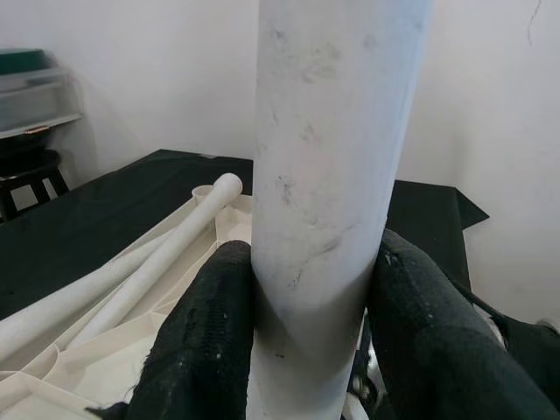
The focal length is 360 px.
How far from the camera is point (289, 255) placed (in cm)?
7.1

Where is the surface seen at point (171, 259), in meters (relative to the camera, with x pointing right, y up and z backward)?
(-0.154, -0.064, -0.485)

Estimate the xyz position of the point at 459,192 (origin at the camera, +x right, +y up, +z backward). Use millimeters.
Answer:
(401, 45, -813)

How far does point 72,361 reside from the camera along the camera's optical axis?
350mm

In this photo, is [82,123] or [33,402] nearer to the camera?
[33,402]

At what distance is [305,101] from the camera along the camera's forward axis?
6.1 cm

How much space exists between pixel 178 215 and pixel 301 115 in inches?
20.75

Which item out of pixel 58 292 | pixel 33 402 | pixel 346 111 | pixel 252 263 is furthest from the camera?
pixel 58 292

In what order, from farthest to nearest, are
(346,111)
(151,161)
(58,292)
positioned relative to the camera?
(151,161) > (58,292) > (346,111)

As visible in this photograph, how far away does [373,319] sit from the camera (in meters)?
0.08

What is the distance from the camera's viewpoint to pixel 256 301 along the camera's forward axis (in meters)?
0.08

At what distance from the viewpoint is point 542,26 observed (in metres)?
0.65

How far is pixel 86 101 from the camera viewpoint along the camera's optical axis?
953 millimetres

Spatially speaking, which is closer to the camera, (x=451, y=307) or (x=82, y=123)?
(x=451, y=307)

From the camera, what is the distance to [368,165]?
6.4 centimetres

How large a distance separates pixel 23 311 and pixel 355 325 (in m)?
0.41

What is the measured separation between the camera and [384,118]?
6.2 centimetres

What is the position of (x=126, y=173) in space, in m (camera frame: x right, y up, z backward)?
(-0.353, 0.087, -0.797)

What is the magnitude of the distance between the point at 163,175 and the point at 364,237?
30.63 inches

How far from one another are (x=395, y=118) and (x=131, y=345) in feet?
1.30

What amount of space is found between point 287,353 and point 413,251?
37 millimetres
